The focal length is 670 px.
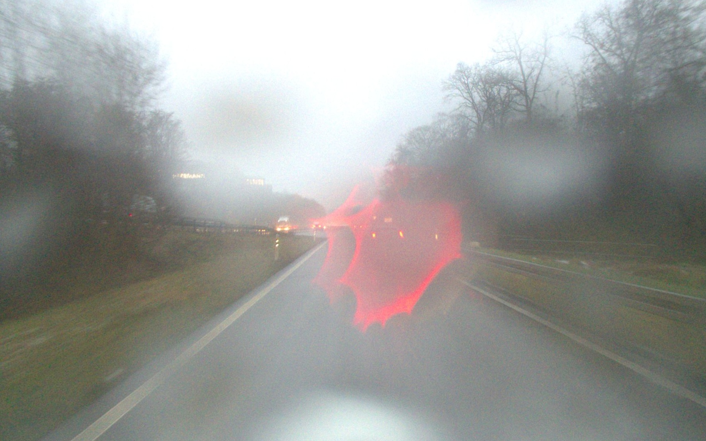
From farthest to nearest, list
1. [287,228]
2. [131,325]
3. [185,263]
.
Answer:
[287,228]
[185,263]
[131,325]

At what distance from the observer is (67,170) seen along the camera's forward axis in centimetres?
1747

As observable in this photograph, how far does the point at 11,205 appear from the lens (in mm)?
16102

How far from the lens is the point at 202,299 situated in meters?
13.8

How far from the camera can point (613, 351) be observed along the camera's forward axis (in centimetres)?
823

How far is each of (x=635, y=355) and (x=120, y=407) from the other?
591 centimetres

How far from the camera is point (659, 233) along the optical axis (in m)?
40.1

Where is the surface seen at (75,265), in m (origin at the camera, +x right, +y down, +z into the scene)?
(-7.97, 1.24, 19.67)

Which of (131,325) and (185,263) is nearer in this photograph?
(131,325)

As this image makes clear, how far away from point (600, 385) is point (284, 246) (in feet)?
70.3

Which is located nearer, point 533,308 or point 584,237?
point 533,308

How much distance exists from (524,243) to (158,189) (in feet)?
75.5

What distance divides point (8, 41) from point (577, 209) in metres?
35.2

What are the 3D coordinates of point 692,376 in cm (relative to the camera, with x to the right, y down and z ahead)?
(351, 154, 687)

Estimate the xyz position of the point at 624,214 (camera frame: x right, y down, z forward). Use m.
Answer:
(17.24, -0.38, 42.42)

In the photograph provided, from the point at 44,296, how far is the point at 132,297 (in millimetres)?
3084

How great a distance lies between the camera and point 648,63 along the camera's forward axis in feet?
83.5

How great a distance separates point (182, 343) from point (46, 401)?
284 cm

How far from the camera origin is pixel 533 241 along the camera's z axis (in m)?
38.2

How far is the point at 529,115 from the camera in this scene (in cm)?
6565

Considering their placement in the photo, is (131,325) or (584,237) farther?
(584,237)

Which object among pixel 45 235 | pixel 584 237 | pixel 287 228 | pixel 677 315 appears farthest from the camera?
pixel 584 237

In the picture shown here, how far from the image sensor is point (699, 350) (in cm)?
750
